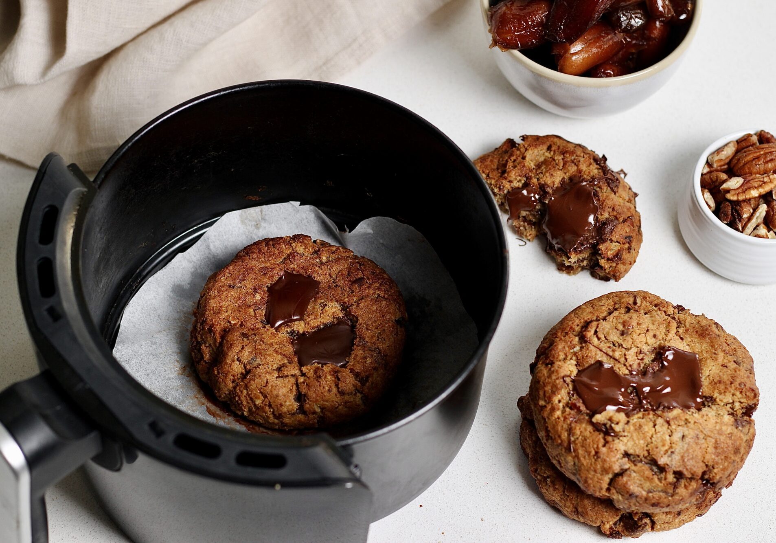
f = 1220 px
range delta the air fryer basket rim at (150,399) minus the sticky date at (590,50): -15.6 cm
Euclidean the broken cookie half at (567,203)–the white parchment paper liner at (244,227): 15.1 cm
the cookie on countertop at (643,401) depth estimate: 49.9 cm
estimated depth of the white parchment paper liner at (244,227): 57.1 cm
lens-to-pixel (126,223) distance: 53.3 cm
